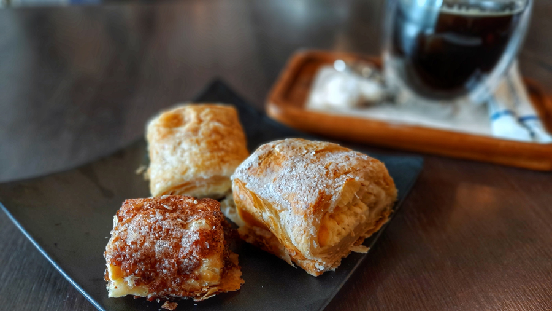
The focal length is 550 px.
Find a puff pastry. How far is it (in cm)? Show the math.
Location: (311, 201)
Edges: (233, 199), (393, 203)
Apparent size = sqrt((393 - 233)**2 + (203 - 199)**2) = 160 px
True size ~ 7.0 cm
Distance from the camera = focal length * true size / apparent size = 550 * 7.0 / 160 = 24.1 cm
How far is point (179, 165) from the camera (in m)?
0.267
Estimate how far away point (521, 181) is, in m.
0.310
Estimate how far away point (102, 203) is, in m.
0.272
